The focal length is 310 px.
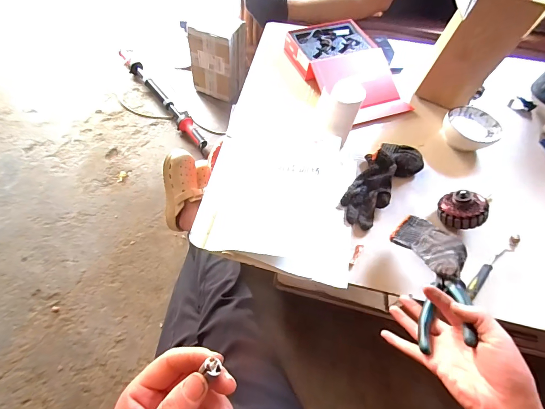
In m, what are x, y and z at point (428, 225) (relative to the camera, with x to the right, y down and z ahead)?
(0.261, 0.036, 0.555)

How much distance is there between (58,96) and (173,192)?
2.767ft

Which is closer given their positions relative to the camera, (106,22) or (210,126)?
(210,126)

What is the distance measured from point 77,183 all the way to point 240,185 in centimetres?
79.6

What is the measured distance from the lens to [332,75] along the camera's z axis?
2.519ft

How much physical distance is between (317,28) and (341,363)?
91.2 cm

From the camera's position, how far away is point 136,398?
21.8cm

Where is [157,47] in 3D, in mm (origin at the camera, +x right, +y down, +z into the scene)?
(-551, -747, 1420)

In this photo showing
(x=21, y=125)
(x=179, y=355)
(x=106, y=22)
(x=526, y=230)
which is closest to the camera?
(x=179, y=355)

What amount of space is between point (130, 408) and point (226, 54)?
3.841 ft

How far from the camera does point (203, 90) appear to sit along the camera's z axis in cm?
133.9

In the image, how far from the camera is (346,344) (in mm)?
884

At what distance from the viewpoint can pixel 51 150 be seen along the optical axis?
1.147 metres

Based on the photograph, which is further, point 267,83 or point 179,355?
point 267,83

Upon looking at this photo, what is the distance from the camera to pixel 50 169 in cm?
109.2

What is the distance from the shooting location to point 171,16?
155.8 centimetres

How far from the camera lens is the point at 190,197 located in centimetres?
87.2

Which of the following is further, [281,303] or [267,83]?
[281,303]

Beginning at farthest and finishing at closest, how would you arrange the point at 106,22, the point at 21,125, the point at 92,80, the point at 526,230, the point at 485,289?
the point at 106,22, the point at 92,80, the point at 21,125, the point at 526,230, the point at 485,289

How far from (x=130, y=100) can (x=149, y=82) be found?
0.366 feet

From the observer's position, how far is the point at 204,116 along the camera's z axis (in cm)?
129.8

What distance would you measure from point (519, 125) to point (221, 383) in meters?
0.902

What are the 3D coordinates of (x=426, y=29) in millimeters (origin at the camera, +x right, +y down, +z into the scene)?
(542, -628, 1174)
